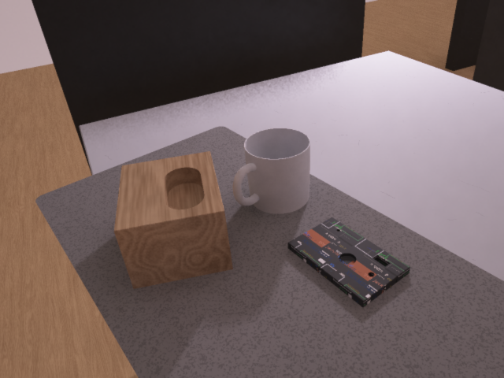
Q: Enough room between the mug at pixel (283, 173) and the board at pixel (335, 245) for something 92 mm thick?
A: No
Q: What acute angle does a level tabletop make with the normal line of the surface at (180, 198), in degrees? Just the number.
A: 90
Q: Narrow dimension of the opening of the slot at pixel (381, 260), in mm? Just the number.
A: 7
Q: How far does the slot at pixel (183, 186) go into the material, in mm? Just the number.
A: 21
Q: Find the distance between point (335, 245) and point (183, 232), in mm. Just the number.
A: 161
